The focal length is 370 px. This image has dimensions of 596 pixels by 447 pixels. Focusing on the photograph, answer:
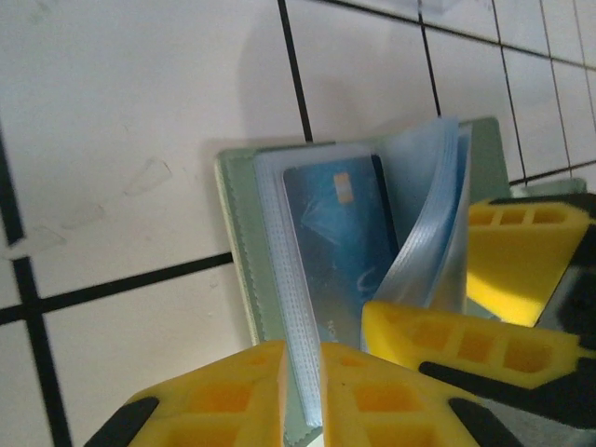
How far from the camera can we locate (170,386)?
0.07 meters

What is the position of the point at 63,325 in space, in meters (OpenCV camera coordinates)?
(-0.059, 0.025, 0.093)

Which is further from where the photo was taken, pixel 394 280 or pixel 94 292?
pixel 394 280

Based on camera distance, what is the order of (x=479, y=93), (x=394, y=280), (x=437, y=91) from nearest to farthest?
(x=394, y=280) < (x=437, y=91) < (x=479, y=93)

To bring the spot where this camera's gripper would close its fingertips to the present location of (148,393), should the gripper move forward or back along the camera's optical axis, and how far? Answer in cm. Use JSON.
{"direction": "back", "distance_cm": 2.7}

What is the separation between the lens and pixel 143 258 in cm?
10.6

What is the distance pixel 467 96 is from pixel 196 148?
0.611ft

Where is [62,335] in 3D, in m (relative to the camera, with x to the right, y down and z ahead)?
(-0.059, 0.028, 0.093)

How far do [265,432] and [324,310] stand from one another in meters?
0.08

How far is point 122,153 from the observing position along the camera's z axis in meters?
0.10

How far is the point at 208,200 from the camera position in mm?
120

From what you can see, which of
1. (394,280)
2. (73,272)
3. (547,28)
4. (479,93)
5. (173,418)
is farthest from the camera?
(547,28)

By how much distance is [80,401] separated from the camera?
9.4cm

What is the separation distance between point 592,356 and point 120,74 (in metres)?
0.14

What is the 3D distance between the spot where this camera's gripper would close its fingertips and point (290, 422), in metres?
0.05

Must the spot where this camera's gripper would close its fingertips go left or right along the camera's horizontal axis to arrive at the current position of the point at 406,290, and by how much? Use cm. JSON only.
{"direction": "right", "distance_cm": 3.5}

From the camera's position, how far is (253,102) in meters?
0.13

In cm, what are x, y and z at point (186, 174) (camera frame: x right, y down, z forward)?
(-3.5, -1.6, 11.6)

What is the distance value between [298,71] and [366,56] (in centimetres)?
4.6

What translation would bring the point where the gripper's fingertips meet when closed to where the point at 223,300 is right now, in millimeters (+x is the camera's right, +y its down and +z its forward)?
(-25, -10, 26)

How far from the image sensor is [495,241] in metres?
0.14

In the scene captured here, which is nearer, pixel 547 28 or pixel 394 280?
pixel 394 280

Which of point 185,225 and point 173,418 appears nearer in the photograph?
point 173,418

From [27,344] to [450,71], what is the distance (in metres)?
0.24

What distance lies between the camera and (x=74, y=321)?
9.5 cm

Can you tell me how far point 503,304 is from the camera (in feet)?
0.50

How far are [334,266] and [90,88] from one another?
0.09m
